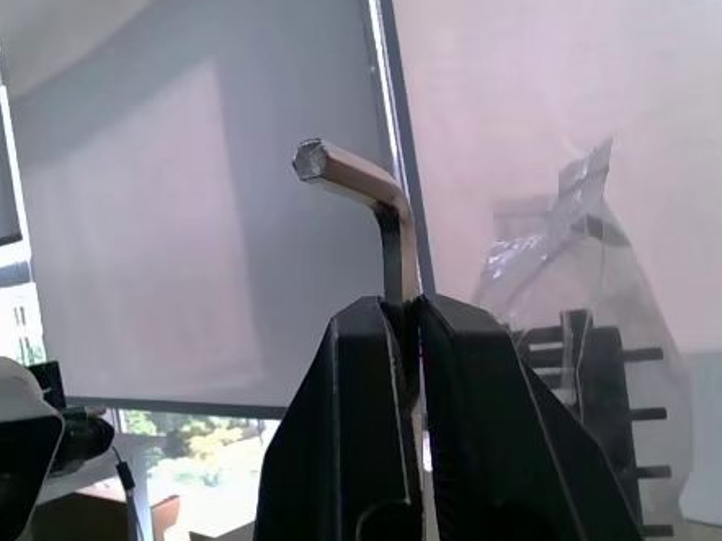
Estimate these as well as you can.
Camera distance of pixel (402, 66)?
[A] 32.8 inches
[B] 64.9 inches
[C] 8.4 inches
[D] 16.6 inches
[A] 32.8 inches
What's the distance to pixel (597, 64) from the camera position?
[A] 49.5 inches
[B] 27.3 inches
[B] 27.3 inches
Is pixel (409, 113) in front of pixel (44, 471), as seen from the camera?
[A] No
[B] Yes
[A] No
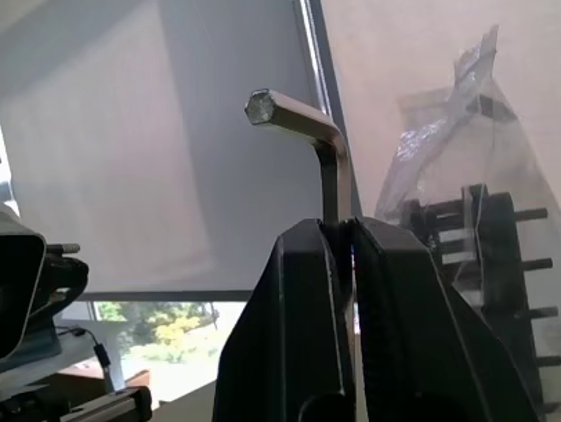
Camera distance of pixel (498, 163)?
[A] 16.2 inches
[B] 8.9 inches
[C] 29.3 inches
[A] 16.2 inches
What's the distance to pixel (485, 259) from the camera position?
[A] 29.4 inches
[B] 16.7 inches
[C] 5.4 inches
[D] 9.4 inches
[B] 16.7 inches
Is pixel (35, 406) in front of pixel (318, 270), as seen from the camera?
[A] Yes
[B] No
[B] No
